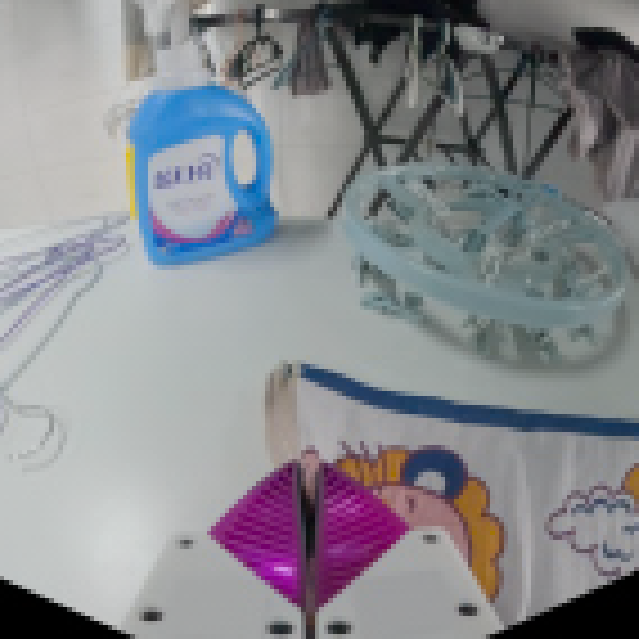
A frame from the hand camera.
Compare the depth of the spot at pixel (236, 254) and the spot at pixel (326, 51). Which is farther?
The spot at pixel (326, 51).
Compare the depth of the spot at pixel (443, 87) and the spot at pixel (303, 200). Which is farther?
The spot at pixel (303, 200).
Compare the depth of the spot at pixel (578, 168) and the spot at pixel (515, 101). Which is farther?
The spot at pixel (578, 168).
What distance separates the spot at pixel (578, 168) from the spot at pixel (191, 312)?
178.5 cm.
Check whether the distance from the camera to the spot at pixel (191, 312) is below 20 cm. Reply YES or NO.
NO.
